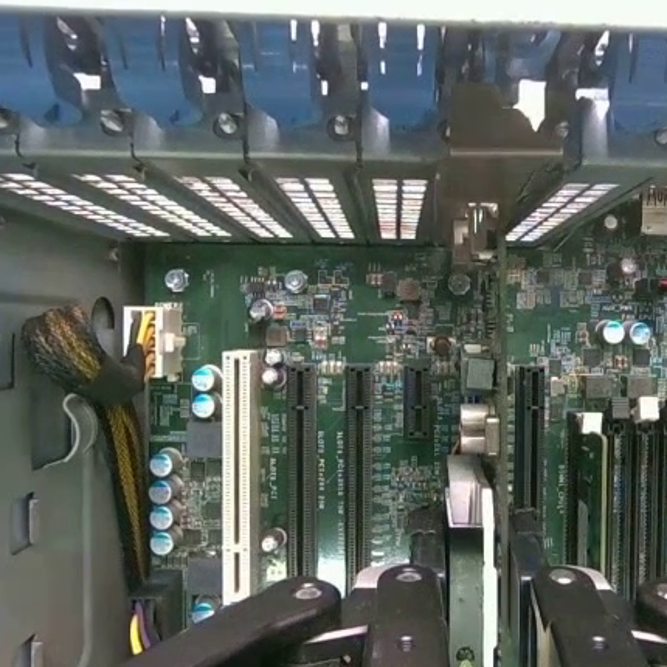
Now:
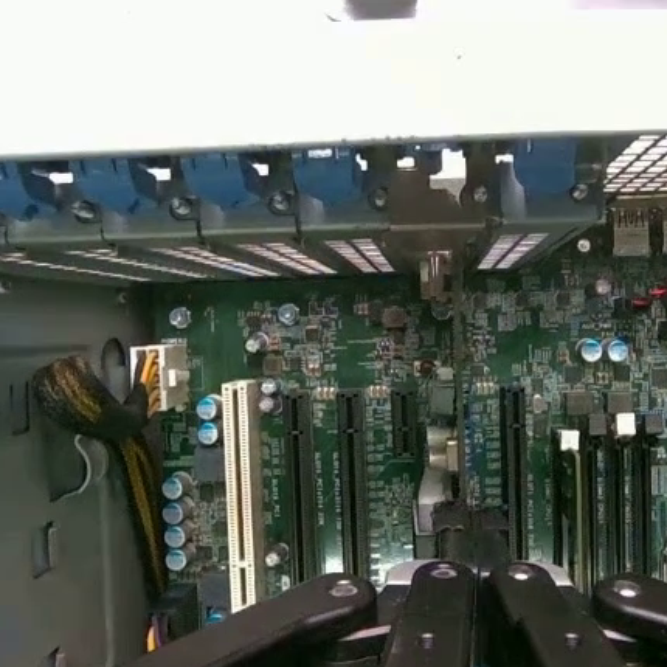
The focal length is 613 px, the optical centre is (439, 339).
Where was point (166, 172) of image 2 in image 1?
[212, 84]
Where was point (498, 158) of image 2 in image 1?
[579, 94]
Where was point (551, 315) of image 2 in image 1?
[571, 295]
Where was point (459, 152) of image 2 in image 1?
[541, 83]
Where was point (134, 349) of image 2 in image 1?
[128, 309]
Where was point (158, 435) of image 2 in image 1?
[148, 406]
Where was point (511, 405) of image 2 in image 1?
[530, 386]
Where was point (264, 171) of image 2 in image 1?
[324, 89]
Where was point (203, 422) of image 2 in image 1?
[198, 394]
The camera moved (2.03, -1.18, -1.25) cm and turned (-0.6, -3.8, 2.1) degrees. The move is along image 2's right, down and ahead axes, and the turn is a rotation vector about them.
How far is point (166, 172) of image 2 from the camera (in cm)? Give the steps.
Same point in image 1: (212, 84)
Lens distortion: small
Corrected for the turn = (212, 84) rotated by (0.6, 3.8, -2.1) degrees = (247, 90)
Disparity in y = 90 - 172 = -82 px
Pixels from centre = 90 - 339 = -249 px
Depth = (focal length · move down - pixels from centre · move ahead) / disparity = (613 · (-1.18) - (-249) · (-1.25)) / (-82) = (-723.34 - 311.25) / (-82) = -1034.59 / (-82) = 12.6 cm
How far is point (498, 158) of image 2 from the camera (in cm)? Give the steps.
Same point in image 1: (579, 94)
Lens distortion: small
Corrected for the turn = (579, 94) rotated by (0.6, 3.8, -2.1) degrees = (614, 76)
Disparity in x = 614 - 498 = 116 px
Pixels from centre = 614 - 439 = 175 px
Depth = (focal length · move right - pixels from centre · move ahead) / disparity = (613 · 2.03 - 175 · (-1.25)) / 116 = (1244.39 - (-218.75)) / 116 = 1463.14 / 116 = 12.6 cm
